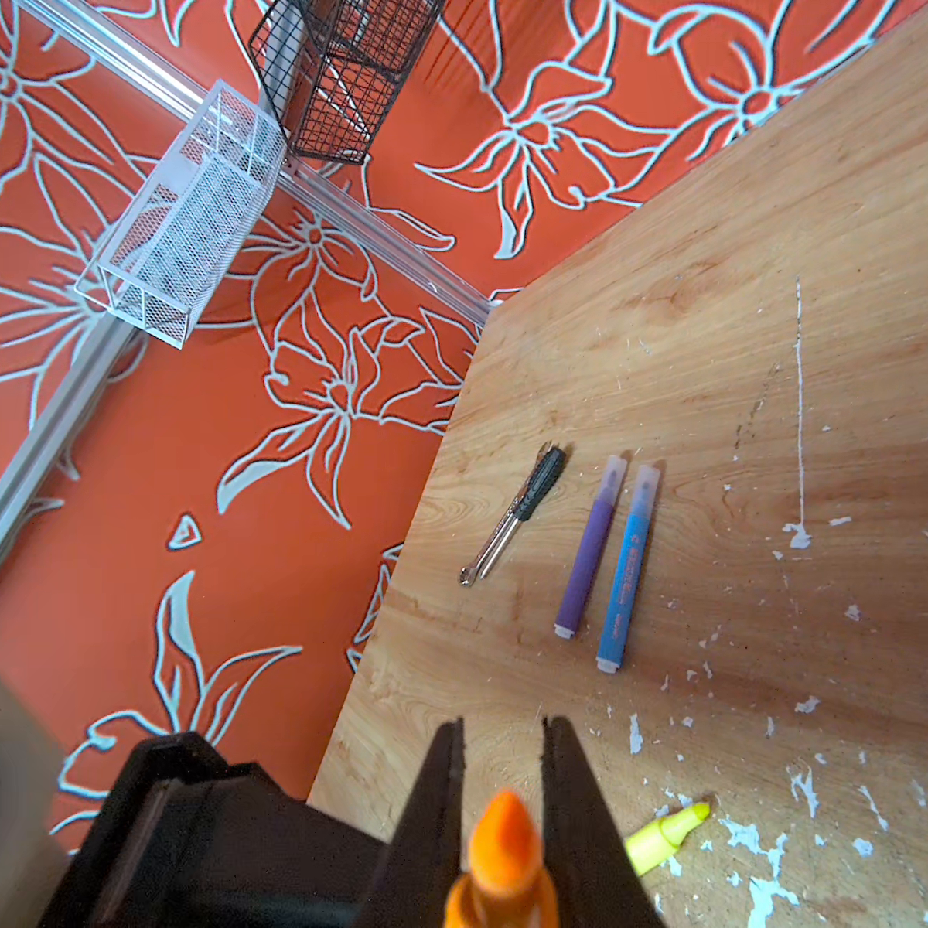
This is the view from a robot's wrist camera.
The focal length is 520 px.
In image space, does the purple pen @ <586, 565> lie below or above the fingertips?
above
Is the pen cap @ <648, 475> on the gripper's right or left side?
right
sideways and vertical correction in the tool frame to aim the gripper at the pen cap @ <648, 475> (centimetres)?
right 10.8 cm, down 9.7 cm
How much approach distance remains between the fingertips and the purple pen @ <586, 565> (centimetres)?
roughly 24.9 cm
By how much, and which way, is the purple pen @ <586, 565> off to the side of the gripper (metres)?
right 0.065 m
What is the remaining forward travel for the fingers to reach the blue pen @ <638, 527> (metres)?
roughly 0.236 m
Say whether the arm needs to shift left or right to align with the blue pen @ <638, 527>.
right
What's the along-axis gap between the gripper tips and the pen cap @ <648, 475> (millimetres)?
roughly 265 mm
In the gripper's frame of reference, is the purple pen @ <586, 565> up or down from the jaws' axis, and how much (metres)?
down 0.161 m
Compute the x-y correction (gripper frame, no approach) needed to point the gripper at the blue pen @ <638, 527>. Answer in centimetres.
right 9.6 cm, down 12.0 cm
